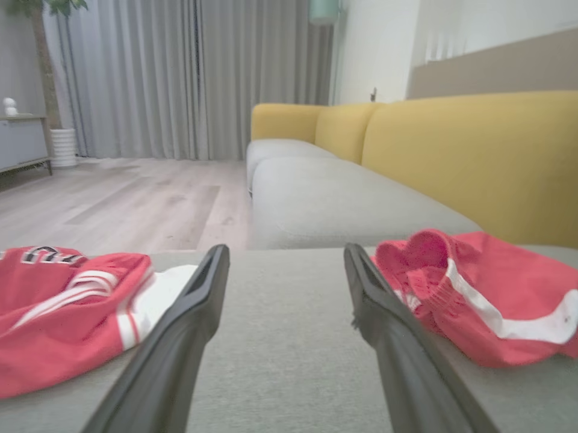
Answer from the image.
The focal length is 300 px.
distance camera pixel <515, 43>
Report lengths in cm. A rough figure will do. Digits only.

109

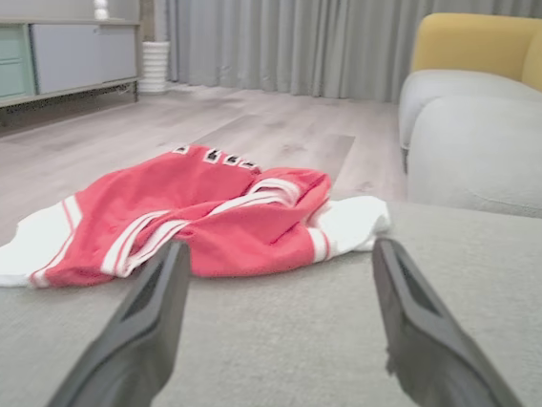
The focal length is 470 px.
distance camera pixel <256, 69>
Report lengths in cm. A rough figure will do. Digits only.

394

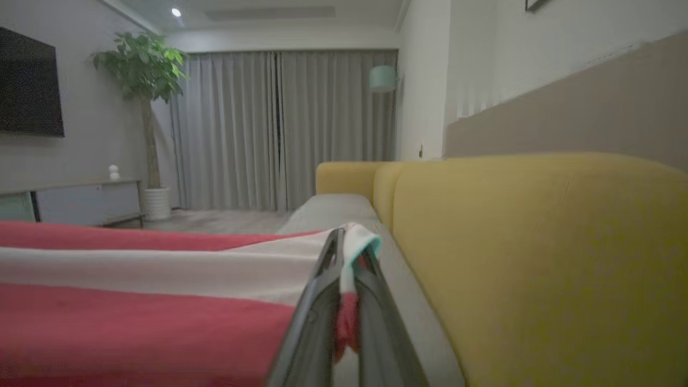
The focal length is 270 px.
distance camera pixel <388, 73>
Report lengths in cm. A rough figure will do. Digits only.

286

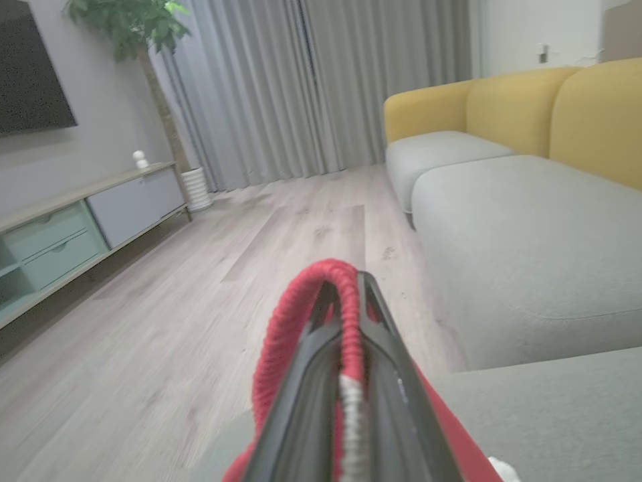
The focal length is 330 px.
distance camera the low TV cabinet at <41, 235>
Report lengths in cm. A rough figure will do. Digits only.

162

